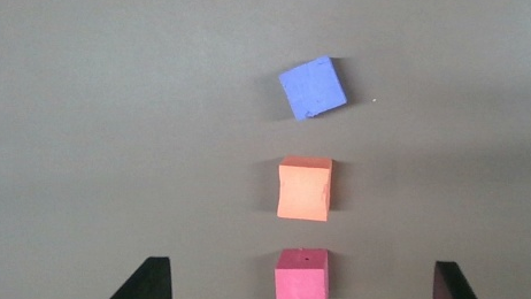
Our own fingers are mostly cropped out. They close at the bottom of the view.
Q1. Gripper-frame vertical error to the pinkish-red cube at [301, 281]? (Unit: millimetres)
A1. The gripper's vertical error to the pinkish-red cube at [301, 281], expressed in its own frame, is 166 mm down.

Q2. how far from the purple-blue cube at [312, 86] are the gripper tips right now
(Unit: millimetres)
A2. The fingertips are 359 mm from the purple-blue cube at [312, 86].

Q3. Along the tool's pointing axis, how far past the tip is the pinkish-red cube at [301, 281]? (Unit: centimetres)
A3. 36 cm more.

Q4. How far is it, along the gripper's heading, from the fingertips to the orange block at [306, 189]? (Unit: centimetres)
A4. 35 cm from the fingertips.

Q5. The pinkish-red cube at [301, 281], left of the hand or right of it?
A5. Left, I think.

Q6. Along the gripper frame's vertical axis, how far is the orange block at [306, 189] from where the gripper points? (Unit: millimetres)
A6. The TCP, moving up or down in the gripper's frame to center on the orange block at [306, 189], needs to go 52 mm down.

